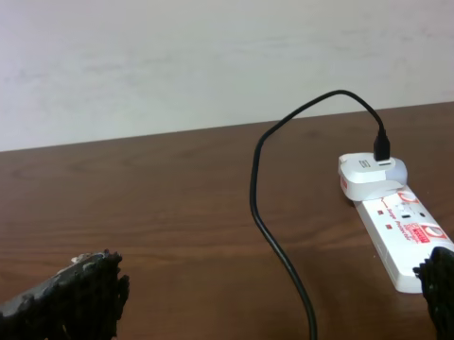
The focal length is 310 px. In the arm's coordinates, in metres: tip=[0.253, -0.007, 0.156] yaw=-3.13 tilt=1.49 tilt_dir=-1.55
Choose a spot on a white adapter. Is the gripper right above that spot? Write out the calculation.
White adapter: pixel (372, 175)
Spot straight below the gripper: below the image
Offset right in the image ~ 0.101 m
Offset up in the image ~ 0.216 m
Image right, in the arm's axes = (cos(yaw), sin(yaw)) = (cos(-3.13), sin(-3.13)) = (-1.000, -0.012)
Image up, in the arm's axes = (-sin(yaw), cos(yaw)) = (0.012, -1.000)
Move = offset right * image right + offset up * image up = 0.101 * (-1.000, -0.012) + 0.216 * (0.012, -1.000) = (-0.098, -0.217) m
Goal = tip + move = (0.253, -0.007) + (-0.098, -0.217) = (0.155, -0.224) m
Distance to move = sqrt((-0.098)**2 + (-0.217)**2) = 0.238 m
Lined up (within 0.02 m)? 0.238 >= 0.02, so no
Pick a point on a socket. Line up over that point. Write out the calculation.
Socket: pixel (405, 231)
Spot straight below the gripper: below the image
Offset right in the image ~ 0.116 m
Offset up in the image ~ 0.158 m
Image right, in the arm's axes = (cos(yaw), sin(yaw)) = (cos(-3.13), sin(-3.13)) = (-1.000, -0.012)
Image up, in the arm's axes = (-sin(yaw), cos(yaw)) = (0.012, -1.000)
Move = offset right * image right + offset up * image up = 0.116 * (-1.000, -0.012) + 0.158 * (0.012, -1.000) = (-0.114, -0.159) m
Goal = tip + move = (0.253, -0.007) + (-0.114, -0.159) = (0.139, -0.166) m
Distance to move = sqrt((-0.114)**2 + (-0.159)**2) = 0.196 m
Lined up before the move (within 0.02 m)? 0.196 >= 0.02, so no
